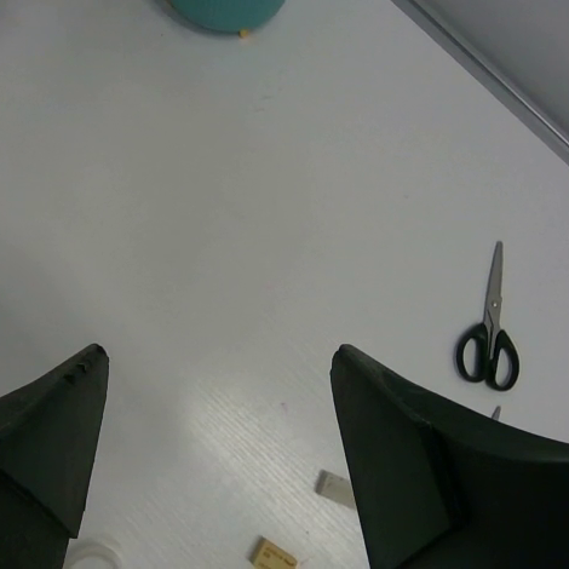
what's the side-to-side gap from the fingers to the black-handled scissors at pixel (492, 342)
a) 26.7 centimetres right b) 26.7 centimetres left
a
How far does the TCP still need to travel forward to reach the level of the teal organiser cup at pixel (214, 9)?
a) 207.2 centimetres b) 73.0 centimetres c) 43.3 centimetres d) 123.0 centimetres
c
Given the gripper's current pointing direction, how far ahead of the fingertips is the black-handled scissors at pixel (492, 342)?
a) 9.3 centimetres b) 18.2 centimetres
b
